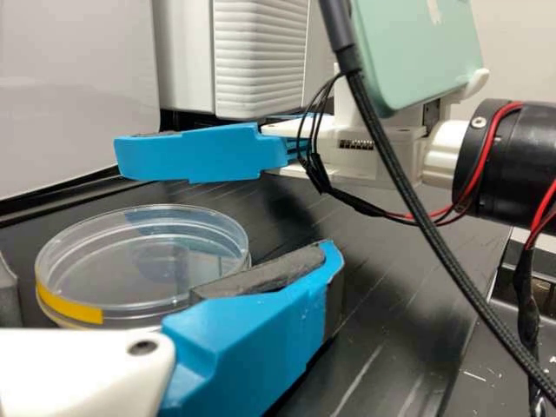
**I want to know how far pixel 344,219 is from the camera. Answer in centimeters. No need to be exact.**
roughly 28 centimeters

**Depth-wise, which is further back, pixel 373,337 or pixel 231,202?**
pixel 231,202

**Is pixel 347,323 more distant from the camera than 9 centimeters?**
yes

